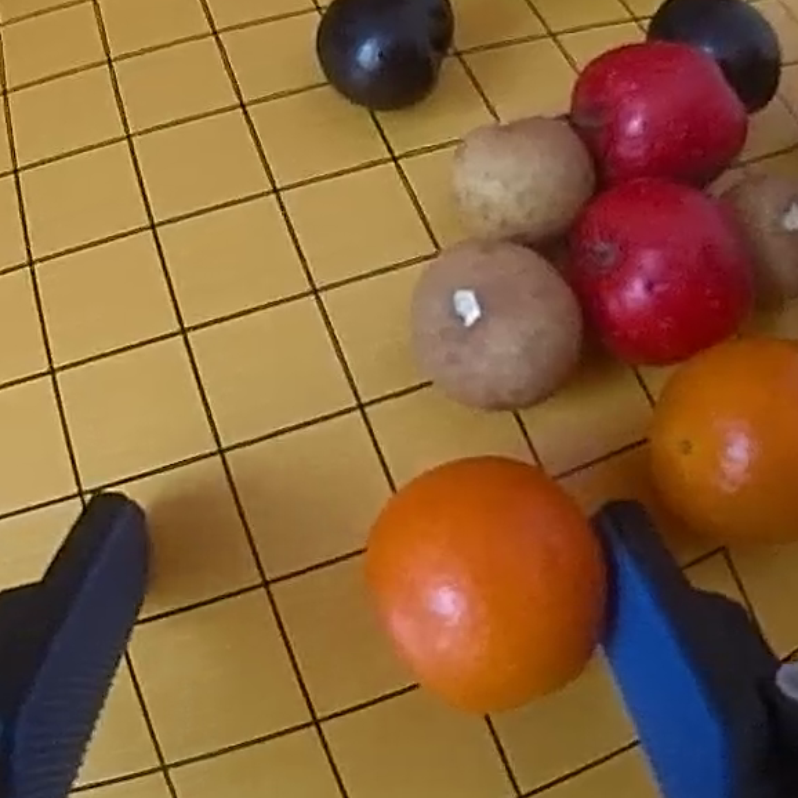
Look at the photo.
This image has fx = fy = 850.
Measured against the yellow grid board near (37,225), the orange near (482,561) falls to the right in the image.
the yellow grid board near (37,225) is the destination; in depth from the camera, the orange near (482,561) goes farther
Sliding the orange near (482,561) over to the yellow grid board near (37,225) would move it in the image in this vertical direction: up.
